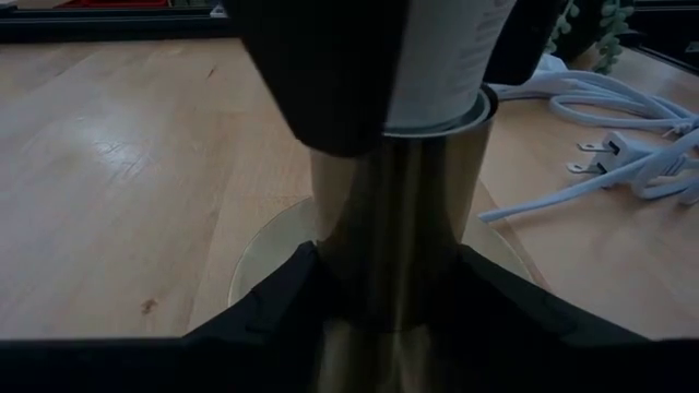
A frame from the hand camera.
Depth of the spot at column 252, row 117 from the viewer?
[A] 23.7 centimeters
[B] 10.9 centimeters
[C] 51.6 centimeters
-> [A] 23.7 centimeters
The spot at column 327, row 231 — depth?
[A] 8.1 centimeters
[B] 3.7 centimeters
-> [A] 8.1 centimeters
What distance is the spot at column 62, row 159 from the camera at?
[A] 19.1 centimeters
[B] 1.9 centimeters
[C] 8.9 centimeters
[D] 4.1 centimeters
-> [A] 19.1 centimeters
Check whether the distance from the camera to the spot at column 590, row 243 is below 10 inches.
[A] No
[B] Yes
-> [B] Yes
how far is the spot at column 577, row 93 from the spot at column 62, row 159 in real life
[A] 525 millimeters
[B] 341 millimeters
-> [B] 341 millimeters
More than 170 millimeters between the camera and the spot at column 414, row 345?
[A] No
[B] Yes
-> [A] No
